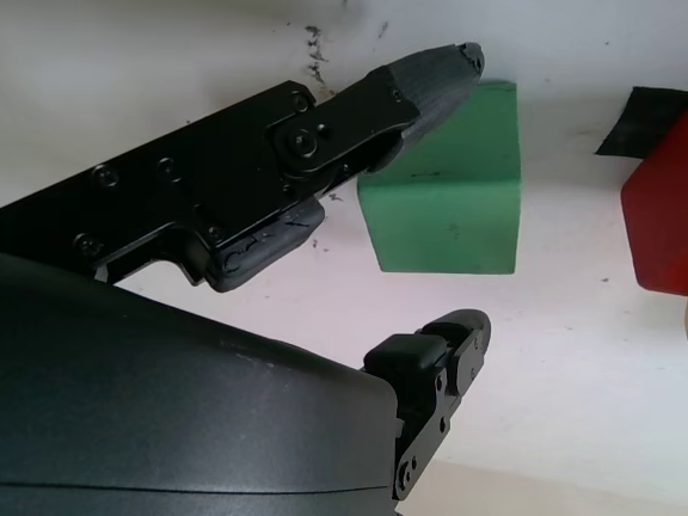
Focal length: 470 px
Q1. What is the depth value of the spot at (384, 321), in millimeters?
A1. About 317 millimeters.

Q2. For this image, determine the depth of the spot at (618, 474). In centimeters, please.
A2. About 52.5 centimeters.

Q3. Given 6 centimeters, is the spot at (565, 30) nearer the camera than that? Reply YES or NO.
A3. NO.

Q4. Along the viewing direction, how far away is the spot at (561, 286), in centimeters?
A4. About 24.5 centimeters.

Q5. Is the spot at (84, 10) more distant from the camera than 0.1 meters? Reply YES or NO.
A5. YES.

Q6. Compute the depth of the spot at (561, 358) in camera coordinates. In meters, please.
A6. About 0.315 meters.

